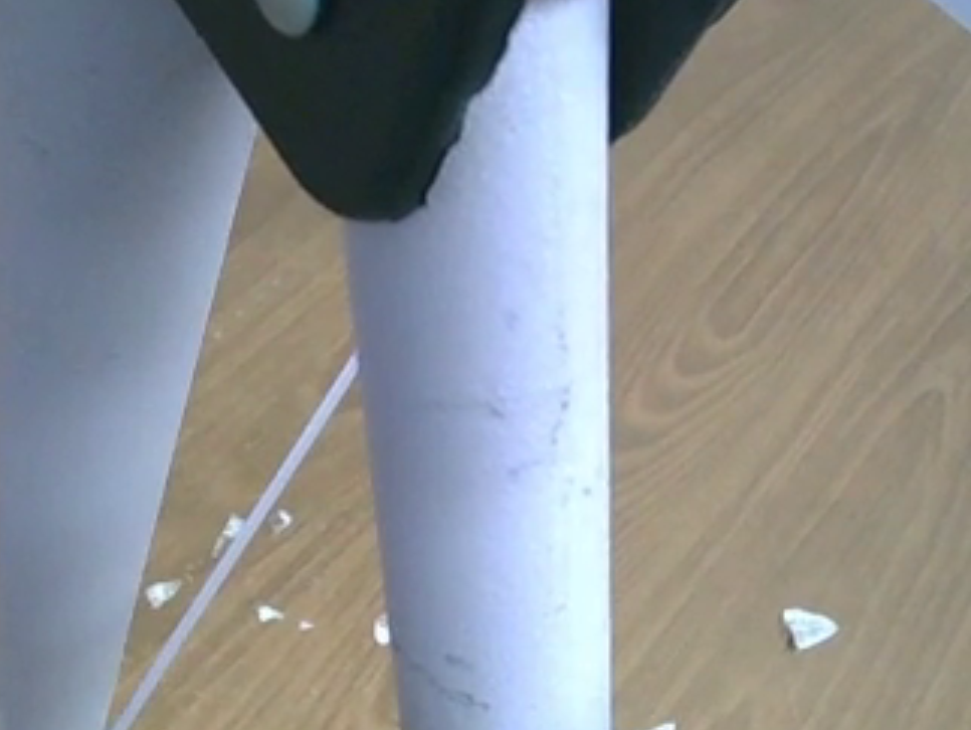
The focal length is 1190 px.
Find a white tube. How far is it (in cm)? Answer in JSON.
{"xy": [480, 288], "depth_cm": 5.8}
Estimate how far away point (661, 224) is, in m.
0.412
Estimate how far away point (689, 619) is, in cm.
33.3
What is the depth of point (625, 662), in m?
0.320
